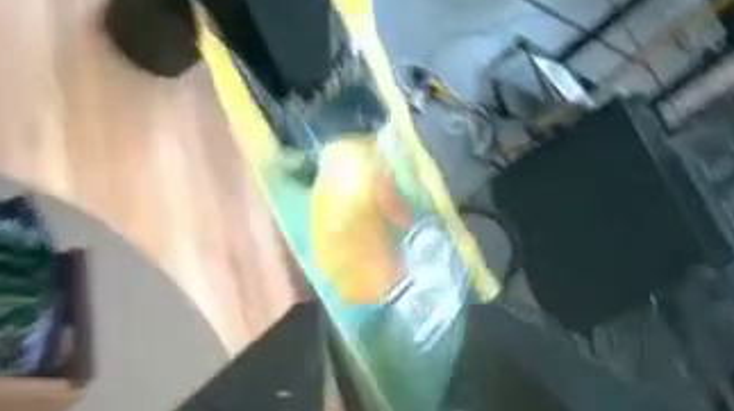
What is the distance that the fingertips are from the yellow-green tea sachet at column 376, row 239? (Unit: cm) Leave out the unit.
1.9
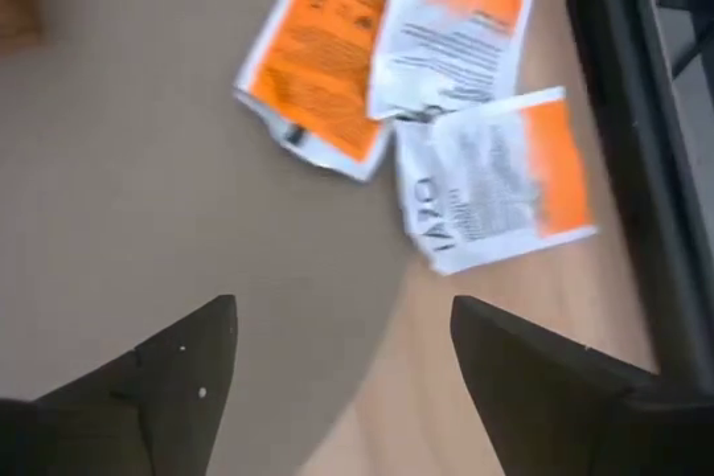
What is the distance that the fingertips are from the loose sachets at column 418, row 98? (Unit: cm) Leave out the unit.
10.4
